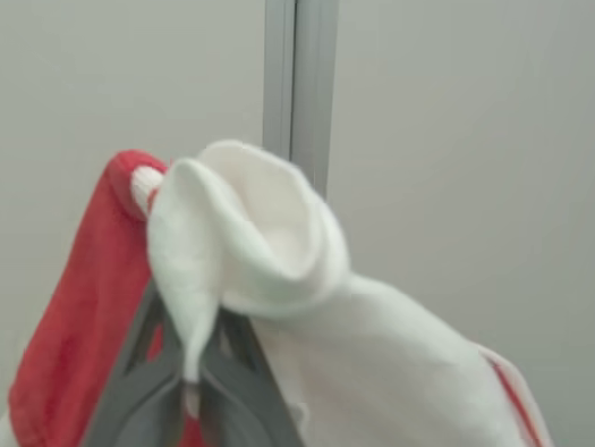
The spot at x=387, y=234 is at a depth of 61.5 centimetres.
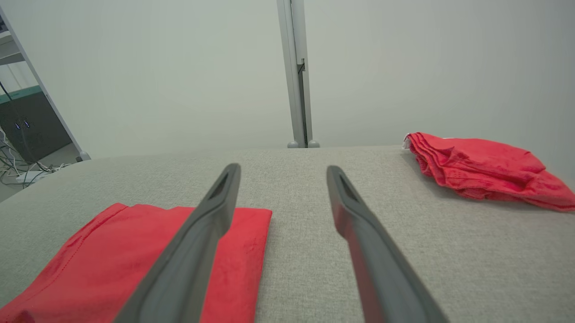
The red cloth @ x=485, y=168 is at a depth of 25.5 centimetres.
